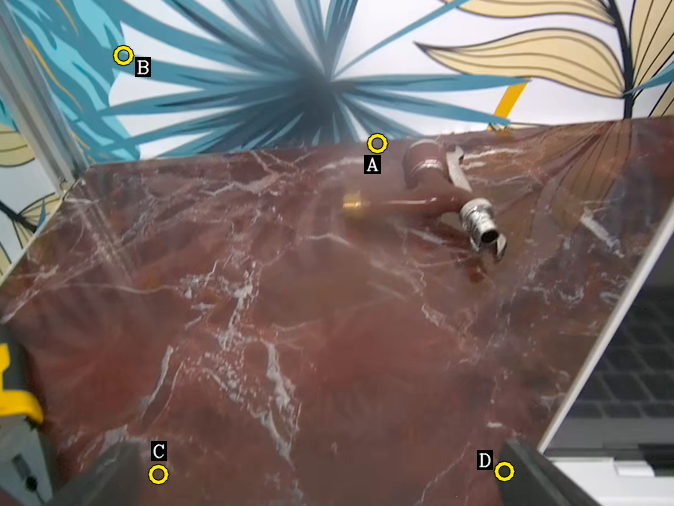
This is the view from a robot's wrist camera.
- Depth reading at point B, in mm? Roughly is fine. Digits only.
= 367
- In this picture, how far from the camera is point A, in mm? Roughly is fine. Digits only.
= 403
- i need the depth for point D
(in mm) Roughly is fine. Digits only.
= 96
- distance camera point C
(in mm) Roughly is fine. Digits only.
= 184
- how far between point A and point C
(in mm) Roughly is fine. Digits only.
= 333
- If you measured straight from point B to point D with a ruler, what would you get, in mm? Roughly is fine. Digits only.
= 446
